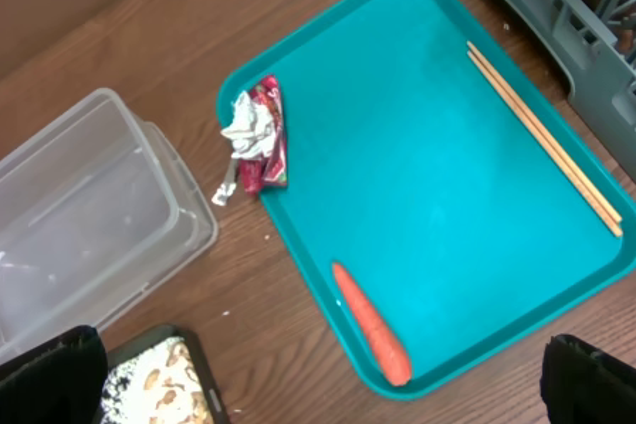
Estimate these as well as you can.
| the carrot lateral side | Right. |
